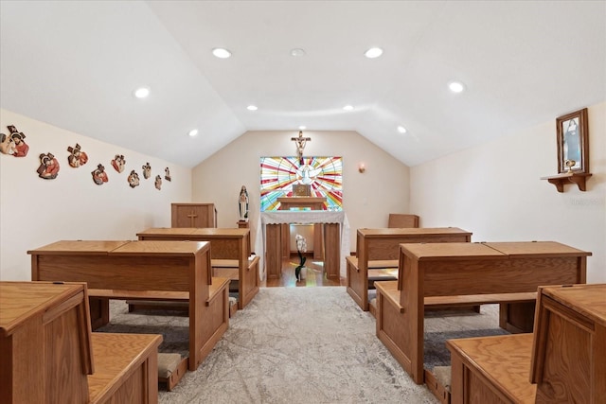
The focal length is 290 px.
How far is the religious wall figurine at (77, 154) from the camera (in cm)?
290.0
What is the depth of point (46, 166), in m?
2.543
